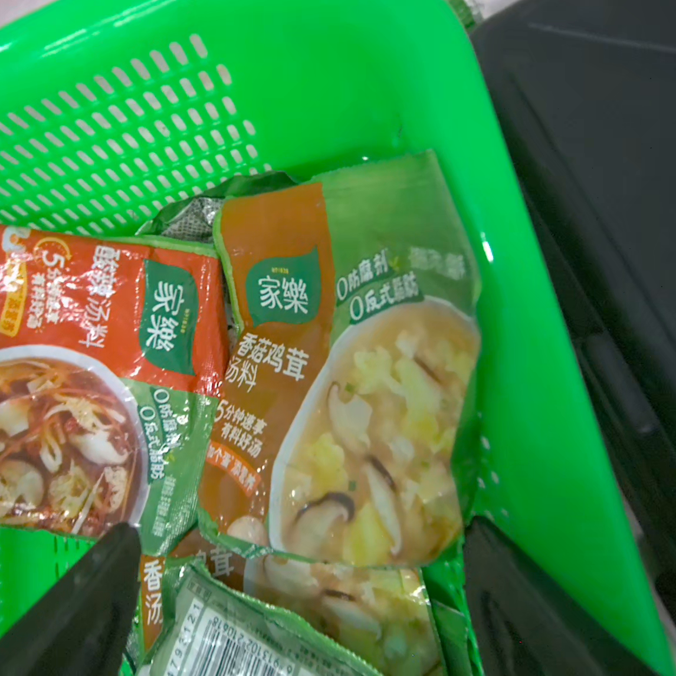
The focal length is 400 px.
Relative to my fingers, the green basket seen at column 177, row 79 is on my left.
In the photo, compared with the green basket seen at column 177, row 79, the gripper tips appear lower.
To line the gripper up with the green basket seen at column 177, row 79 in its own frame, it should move 43 millimetres left and 95 millimetres up.
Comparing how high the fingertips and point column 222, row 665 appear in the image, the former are higher.
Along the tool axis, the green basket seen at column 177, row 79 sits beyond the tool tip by 98 millimetres.
